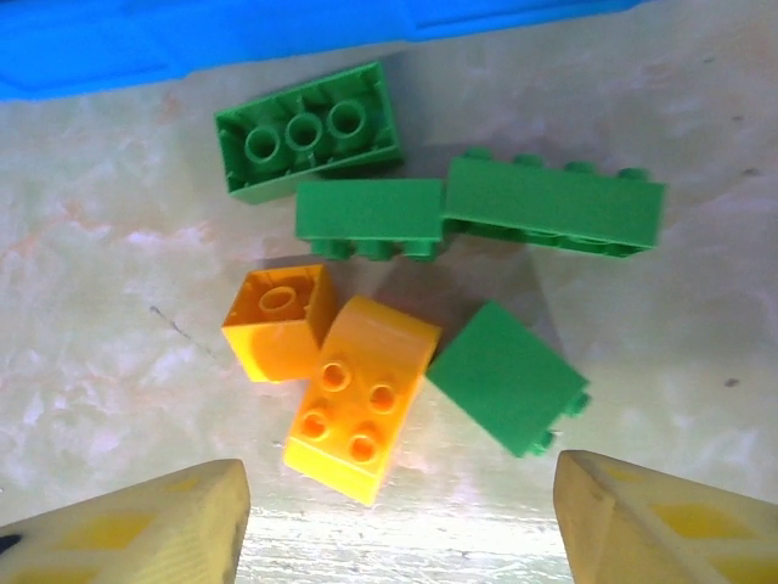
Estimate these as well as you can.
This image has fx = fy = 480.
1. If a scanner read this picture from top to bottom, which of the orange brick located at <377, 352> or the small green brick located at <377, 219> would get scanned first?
the small green brick
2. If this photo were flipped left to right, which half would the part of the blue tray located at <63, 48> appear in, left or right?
right
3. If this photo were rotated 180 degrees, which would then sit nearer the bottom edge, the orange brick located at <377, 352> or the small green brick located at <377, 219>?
the small green brick
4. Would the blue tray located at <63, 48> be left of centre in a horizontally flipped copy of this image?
no
